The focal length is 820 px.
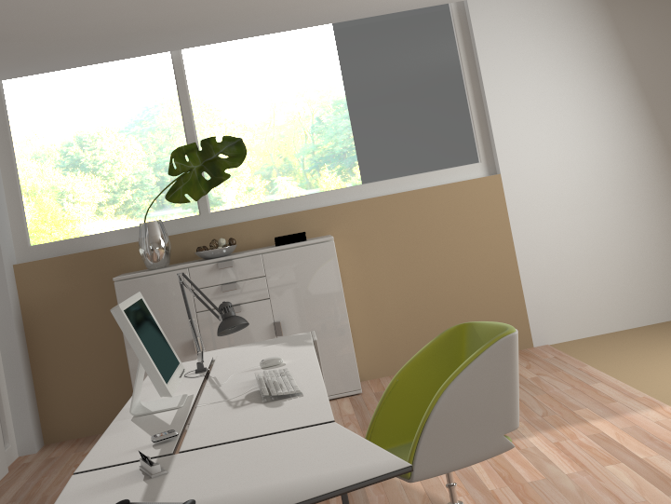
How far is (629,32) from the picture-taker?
6107 millimetres

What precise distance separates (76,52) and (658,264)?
14.7ft

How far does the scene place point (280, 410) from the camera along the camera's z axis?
9.23 feet

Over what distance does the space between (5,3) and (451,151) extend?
11.1ft

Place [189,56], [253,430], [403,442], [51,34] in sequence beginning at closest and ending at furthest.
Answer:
1. [253,430]
2. [403,442]
3. [51,34]
4. [189,56]

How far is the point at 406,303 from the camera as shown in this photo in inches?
240

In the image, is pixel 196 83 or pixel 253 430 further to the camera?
pixel 196 83

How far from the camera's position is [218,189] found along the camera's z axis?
6057 millimetres

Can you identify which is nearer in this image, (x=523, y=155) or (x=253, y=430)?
(x=253, y=430)

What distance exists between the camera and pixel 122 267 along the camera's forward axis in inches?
233

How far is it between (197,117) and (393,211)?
5.28 ft

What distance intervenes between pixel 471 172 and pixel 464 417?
364 centimetres

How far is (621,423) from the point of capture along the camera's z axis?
4196mm

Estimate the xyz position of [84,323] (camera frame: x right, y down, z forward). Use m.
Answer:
(-1.81, 0.51, 5.94)

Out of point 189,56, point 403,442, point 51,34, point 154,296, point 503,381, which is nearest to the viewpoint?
point 503,381

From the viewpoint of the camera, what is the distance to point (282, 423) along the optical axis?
264 centimetres

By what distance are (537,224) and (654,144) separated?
1.08 m

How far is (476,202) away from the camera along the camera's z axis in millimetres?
6092

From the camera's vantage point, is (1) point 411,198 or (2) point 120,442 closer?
(2) point 120,442

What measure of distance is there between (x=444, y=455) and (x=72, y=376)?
3.93m

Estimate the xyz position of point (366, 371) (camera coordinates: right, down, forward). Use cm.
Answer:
(22, 86, 610)

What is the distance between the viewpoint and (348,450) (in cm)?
225

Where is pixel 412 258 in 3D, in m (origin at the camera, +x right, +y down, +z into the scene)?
(0.57, 0.04, 6.08)
